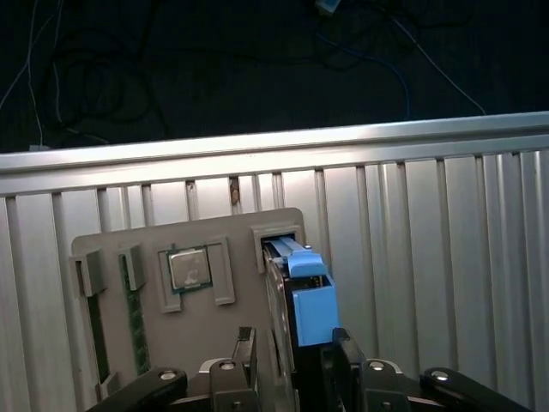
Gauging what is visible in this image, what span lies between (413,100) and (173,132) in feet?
2.708

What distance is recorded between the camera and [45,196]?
0.301 metres

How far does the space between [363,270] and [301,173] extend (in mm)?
110

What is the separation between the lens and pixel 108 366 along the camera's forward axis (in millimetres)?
299

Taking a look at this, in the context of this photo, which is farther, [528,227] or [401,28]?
[401,28]

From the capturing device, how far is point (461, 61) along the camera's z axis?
3.850ft

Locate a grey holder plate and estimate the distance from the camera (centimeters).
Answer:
(214,330), 30.6 centimeters

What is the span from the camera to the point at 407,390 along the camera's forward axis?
0.341 feet

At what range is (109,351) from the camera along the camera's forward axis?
0.986ft

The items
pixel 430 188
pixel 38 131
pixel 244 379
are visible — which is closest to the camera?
pixel 244 379

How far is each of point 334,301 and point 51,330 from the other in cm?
28.1

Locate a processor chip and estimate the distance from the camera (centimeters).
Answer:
(190, 269), 29.5 centimeters

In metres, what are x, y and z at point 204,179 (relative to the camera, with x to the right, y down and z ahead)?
(-0.064, -0.028, 0.312)

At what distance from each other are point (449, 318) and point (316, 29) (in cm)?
107.6

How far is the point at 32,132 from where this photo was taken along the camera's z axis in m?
1.093

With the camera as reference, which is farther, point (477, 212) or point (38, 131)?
point (38, 131)

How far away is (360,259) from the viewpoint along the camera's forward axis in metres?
0.324

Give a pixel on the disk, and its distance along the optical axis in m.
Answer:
[295, 296], 0.157 m

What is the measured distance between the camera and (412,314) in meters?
0.329

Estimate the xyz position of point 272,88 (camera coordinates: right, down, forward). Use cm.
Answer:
(-0.8, -40.6, 113.1)
